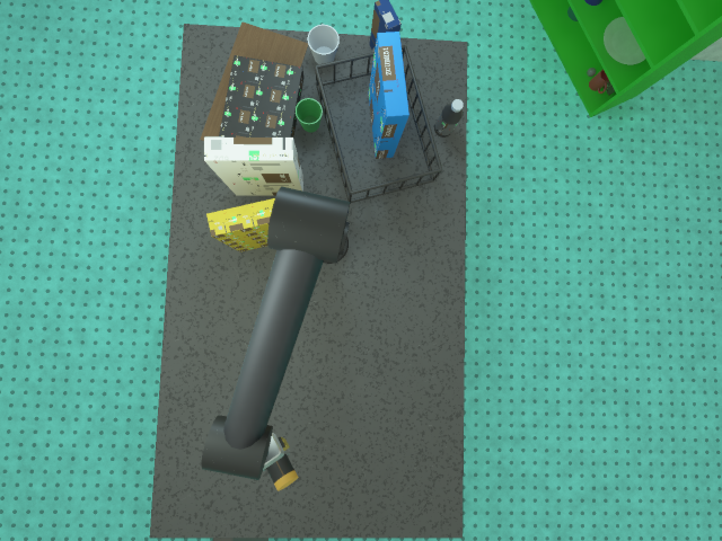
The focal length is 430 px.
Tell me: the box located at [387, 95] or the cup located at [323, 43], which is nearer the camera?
the box
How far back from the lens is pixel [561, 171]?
about 2.16 metres
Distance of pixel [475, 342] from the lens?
about 2.07 metres
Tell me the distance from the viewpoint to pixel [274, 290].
about 0.57 metres
